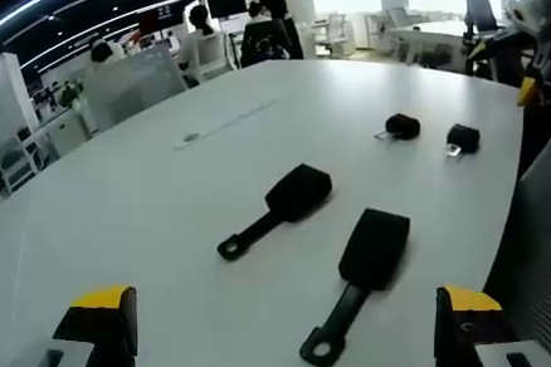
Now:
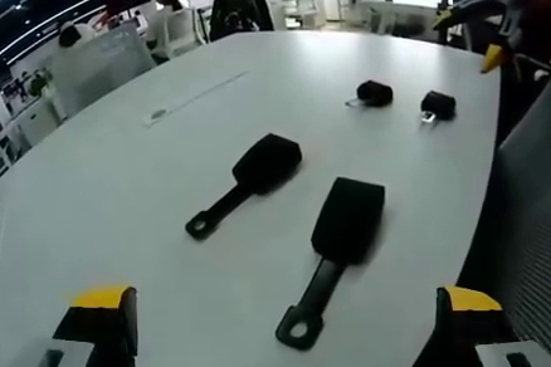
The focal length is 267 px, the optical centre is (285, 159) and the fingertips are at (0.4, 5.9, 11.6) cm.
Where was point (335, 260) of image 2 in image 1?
[360, 286]
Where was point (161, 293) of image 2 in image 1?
[188, 310]
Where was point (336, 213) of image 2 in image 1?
[363, 242]
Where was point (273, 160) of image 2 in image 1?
[305, 190]
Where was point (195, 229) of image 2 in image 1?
[227, 251]
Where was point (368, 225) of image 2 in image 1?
[393, 254]
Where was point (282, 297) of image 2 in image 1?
[308, 318]
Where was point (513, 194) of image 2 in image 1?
[534, 223]
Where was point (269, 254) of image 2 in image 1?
[298, 278]
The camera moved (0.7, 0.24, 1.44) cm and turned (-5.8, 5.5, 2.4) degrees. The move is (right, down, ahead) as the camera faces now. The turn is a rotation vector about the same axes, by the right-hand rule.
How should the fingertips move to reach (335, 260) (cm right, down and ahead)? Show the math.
Match in image 1: (360, 286)
Lens distortion: too large to triangulate
Depth ≈ 20.8 cm
Right of the camera ≈ 4.1 cm
Down from the camera ≈ 8.4 cm
Offset = (right, down, depth) - fingertips = (4.1, 8.4, 20.8) - (0.4, 5.9, 11.6) = (3.7, 2.5, 9.2) cm
If I closed now, would that point be between the fingertips? no
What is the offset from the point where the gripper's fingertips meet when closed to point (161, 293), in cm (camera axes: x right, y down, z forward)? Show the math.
Match in image 1: (188, 310)
Lens distortion: too large to triangulate
Depth ≈ 21.0 cm
Right of the camera ≈ -11.7 cm
Down from the camera ≈ 12.7 cm
Offset = (right, down, depth) - fingertips = (-11.7, 12.7, 21.0) - (0.4, 5.9, 11.6) = (-12.1, 6.8, 9.4) cm
If I closed now, would that point be between the fingertips? no
